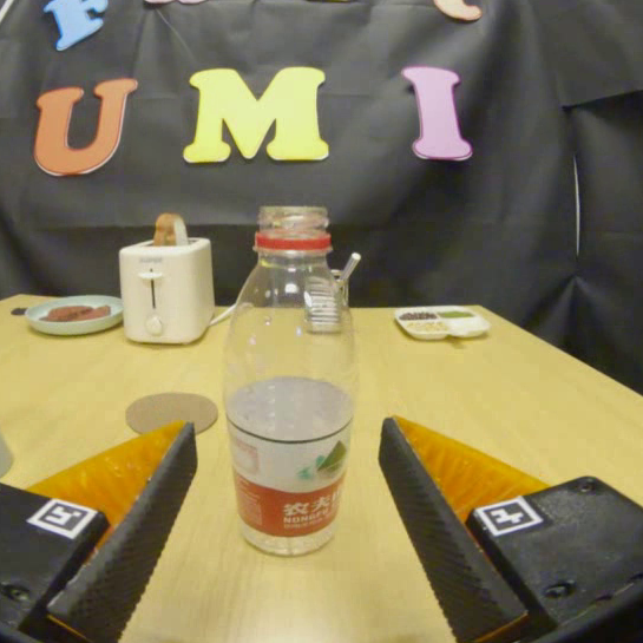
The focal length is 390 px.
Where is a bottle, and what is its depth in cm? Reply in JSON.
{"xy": [288, 358], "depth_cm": 16.0}
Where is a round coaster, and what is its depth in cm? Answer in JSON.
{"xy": [162, 408], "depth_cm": 38.2}
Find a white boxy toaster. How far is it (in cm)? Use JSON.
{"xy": [162, 269], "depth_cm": 55.0}
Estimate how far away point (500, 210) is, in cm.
85.6
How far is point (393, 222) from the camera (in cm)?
87.3
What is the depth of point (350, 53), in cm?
84.9
